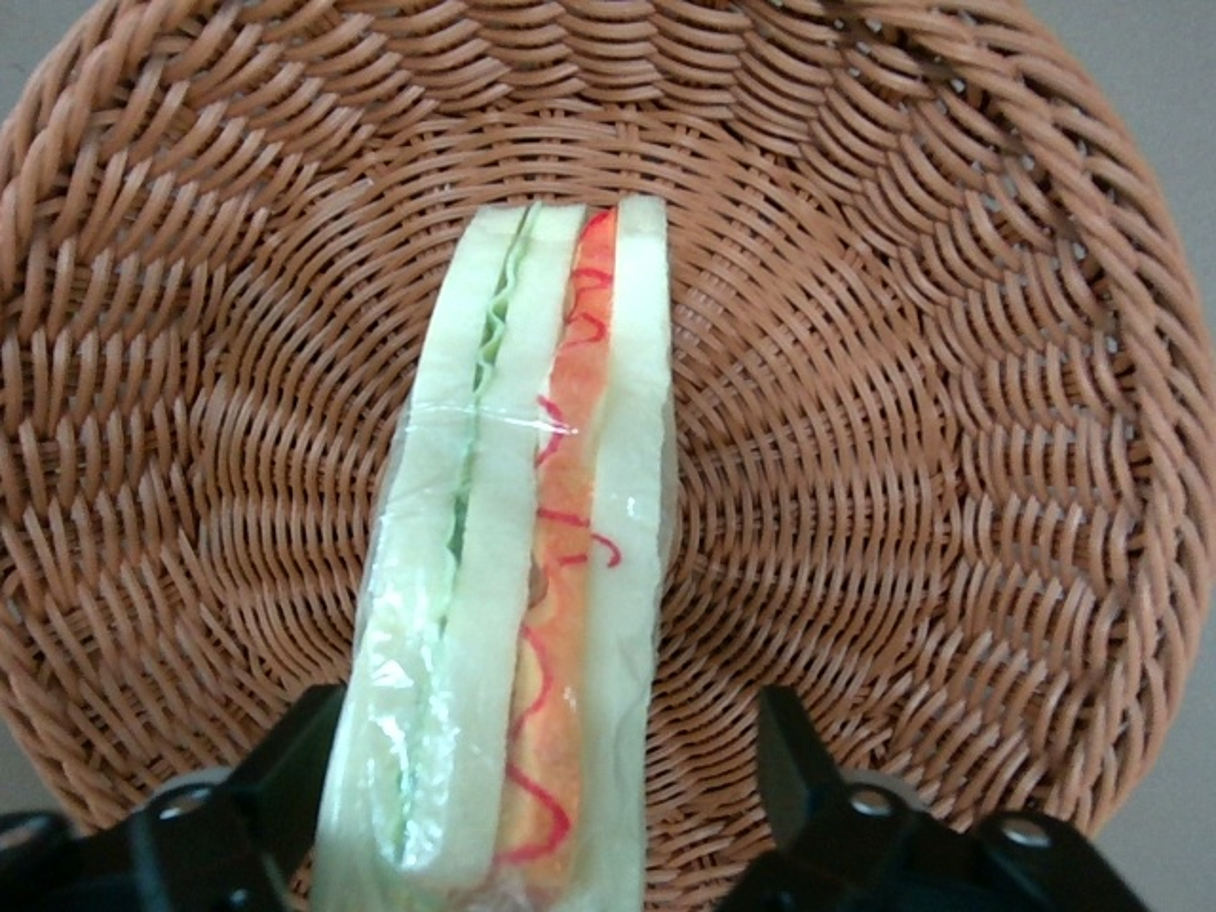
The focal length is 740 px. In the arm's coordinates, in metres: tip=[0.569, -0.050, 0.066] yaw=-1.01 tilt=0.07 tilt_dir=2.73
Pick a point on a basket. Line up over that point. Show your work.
Basket: at (943, 360)
Where the gripper would land: (558, 701)
Offset right in the picture ≈ 0.097 m
Offset up in the picture ≈ 0.071 m
Picture right, in the arm's axes = (cos(yaw), sin(yaw)) = (cos(-1.01), sin(-1.01)) = (0.532, -0.847)
Picture up, in the arm's axes = (-sin(yaw), cos(yaw)) = (0.847, 0.532)
Move = offset right · picture right + offset up · picture up = 0.097 · (0.532, -0.847) + 0.071 · (0.847, 0.532) = (0.112, -0.044) m
Goal = tip + move = (0.569, -0.050) + (0.112, -0.044) = (0.681, -0.094) m
Distance to move = √(0.112² + (-0.044)²) = 0.120 m
Lined up before the move (within 0.02 m)? 0.120 ≥ 0.02, so no
